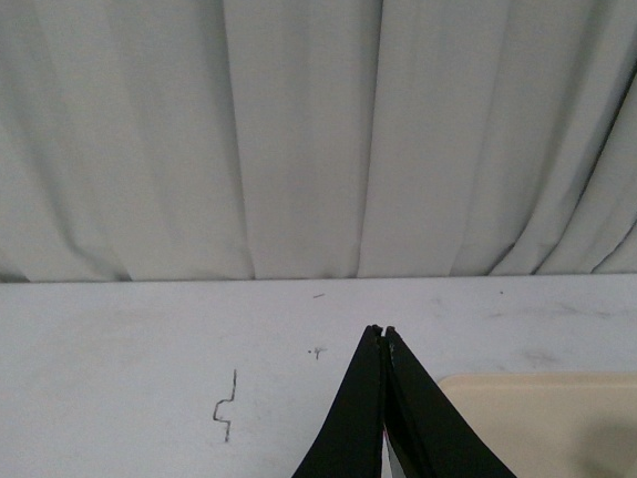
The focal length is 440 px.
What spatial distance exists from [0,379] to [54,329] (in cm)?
6.4

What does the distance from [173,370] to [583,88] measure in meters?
0.436

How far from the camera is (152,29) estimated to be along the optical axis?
32.6cm

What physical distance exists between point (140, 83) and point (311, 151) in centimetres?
14.7

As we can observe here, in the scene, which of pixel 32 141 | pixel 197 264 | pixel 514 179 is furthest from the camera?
pixel 197 264

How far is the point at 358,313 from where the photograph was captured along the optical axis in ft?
1.545

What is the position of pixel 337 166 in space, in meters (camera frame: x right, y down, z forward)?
(0.017, -0.065, 0.399)

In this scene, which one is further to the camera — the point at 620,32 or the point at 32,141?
the point at 32,141

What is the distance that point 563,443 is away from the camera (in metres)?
0.344

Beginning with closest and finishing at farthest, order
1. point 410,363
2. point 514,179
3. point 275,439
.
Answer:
point 410,363 < point 275,439 < point 514,179

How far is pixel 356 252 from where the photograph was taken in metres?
0.479

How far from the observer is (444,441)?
0.216ft

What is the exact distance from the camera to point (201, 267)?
0.492 m

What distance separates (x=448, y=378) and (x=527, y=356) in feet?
0.306

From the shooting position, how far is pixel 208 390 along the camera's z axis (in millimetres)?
393

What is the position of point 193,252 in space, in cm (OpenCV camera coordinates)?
(-13.2, 1.4, 47.3)

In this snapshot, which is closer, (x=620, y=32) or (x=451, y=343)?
(x=620, y=32)

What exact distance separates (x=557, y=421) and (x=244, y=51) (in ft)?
1.278

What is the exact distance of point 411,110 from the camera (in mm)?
362

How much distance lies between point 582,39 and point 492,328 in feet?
0.910

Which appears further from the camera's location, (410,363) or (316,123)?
(316,123)

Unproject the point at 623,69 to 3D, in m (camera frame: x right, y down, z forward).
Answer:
(0.255, -0.142, 0.359)

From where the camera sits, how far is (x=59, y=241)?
45.7cm
